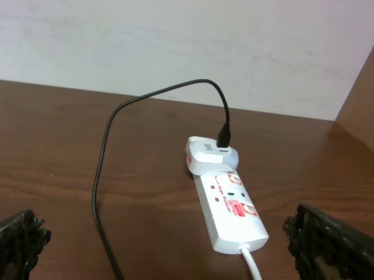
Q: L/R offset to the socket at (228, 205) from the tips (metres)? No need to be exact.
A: Right by 0.08 metres
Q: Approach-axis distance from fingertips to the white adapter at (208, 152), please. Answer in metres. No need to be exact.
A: About 0.24 metres
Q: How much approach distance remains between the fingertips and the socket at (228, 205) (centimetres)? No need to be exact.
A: About 18 centimetres
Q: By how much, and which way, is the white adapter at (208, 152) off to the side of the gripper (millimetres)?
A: Right by 67 millimetres
